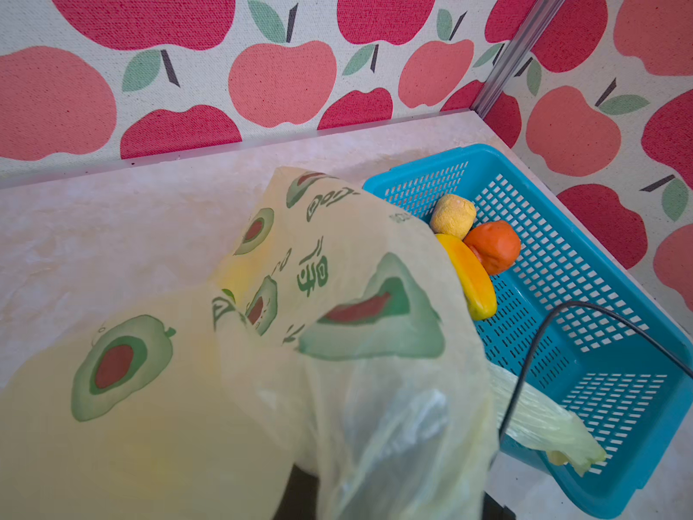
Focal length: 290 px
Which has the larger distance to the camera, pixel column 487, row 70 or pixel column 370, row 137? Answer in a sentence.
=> Between pixel column 487, row 70 and pixel column 370, row 137, the more distant from the lens is pixel column 487, row 70.
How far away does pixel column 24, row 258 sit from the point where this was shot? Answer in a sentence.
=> The distance between the lens and pixel column 24, row 258 is 301 mm.
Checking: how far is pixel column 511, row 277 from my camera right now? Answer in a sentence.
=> As far as I can tell, pixel column 511, row 277 is 480 mm from the camera.
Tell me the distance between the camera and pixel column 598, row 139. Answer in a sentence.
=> As far as I can tell, pixel column 598, row 139 is 606 mm from the camera.
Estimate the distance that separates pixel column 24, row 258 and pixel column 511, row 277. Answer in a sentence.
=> The real-world distance between pixel column 24, row 258 and pixel column 511, row 277 is approximately 647 mm.
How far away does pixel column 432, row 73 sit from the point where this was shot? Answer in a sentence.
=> Relative to the camera, pixel column 432, row 73 sits at a depth of 619 mm.
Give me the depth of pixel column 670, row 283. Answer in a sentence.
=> From the viewpoint of this photo, pixel column 670, row 283 is 583 mm away.
